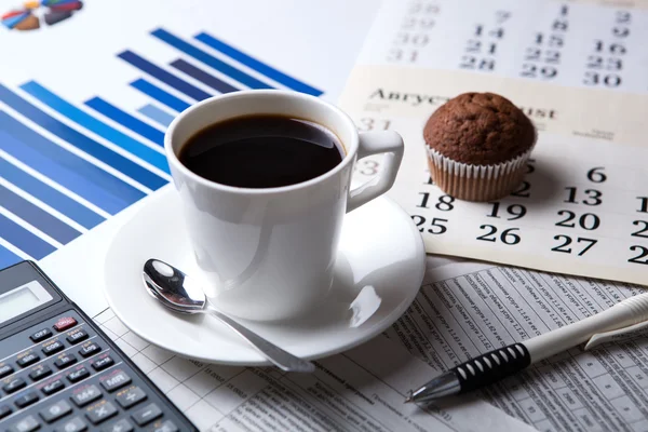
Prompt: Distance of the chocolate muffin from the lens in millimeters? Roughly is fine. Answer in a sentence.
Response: The depth is 566 mm.

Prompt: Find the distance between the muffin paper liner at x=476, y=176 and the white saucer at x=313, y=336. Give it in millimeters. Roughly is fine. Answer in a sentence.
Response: My estimate is 147 mm.

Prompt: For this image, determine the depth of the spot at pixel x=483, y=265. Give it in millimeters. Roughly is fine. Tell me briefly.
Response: Roughly 536 mm from the viewpoint.

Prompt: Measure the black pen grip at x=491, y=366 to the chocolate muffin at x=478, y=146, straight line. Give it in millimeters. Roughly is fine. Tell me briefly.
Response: Best guess: 140 mm.

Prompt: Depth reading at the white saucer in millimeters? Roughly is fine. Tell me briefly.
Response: Close to 465 mm.

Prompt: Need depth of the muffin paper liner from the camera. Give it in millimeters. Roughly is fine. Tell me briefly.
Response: Roughly 565 mm.

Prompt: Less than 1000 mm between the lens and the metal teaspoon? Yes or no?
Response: yes

